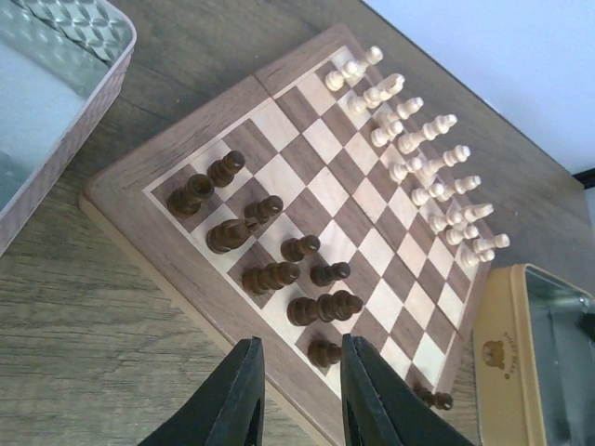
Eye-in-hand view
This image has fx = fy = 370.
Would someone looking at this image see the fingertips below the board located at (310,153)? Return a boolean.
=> true
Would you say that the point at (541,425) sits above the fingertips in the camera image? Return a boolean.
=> false
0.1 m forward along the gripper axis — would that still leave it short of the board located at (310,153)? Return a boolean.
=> true
